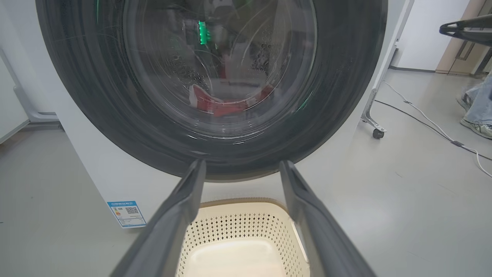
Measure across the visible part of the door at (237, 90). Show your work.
Real span ~ 43.3 cm
Opposite edges: (67, 90), (364, 90)
Apparent span = 364 - 67 = 297 px
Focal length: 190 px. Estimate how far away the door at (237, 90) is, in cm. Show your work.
Depth = focal length * real span / apparent span = 190 * 43.3 / 297 = 27.7 cm
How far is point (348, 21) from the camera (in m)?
0.254
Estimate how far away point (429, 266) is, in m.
0.437
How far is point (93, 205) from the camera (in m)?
0.532
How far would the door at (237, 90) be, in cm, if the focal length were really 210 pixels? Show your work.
Depth = focal length * real span / apparent span = 210 * 43.3 / 297 = 30.6 cm
